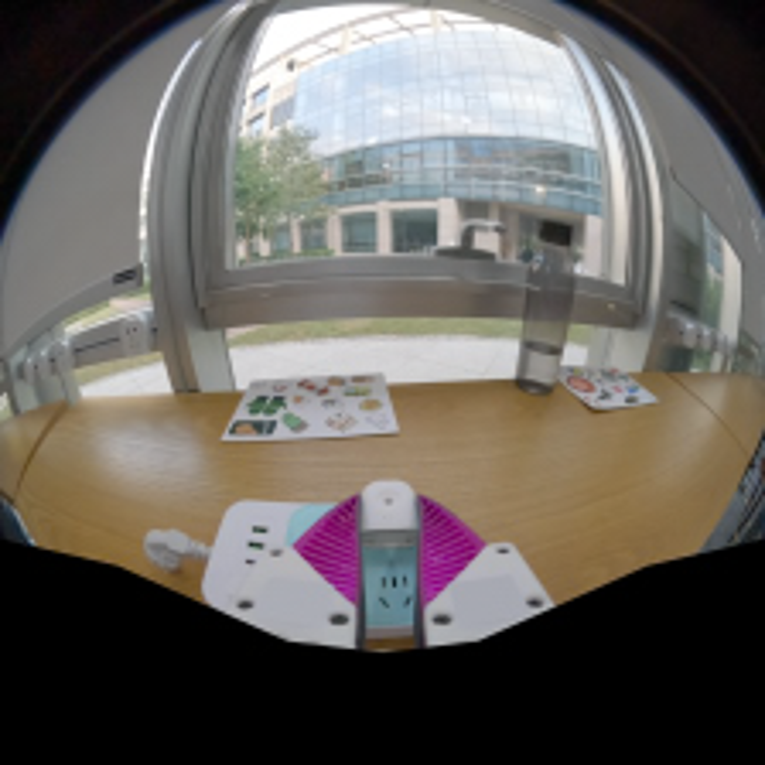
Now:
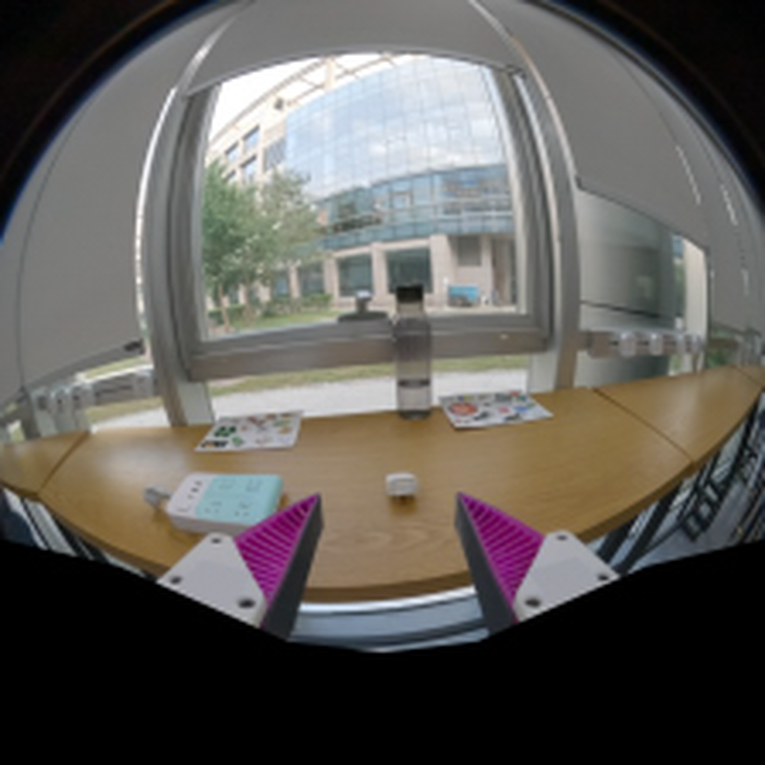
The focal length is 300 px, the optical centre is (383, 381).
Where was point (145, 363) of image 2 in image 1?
[142, 305]
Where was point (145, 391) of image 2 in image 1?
[138, 343]
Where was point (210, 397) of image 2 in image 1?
[229, 350]
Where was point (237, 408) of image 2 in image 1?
[268, 366]
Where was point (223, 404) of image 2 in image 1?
[248, 361]
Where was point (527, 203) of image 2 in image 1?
[628, 175]
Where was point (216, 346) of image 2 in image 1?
[253, 276]
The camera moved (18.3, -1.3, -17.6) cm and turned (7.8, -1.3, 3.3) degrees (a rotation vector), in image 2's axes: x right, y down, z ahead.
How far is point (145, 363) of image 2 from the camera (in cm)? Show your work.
Match in image 1: (142, 305)
Lens distortion: too large to triangulate
Estimated depth ≈ 58.6 cm
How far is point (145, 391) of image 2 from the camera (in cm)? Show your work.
Match in image 1: (138, 343)
Lens distortion: too large to triangulate
Estimated depth ≈ 57.6 cm
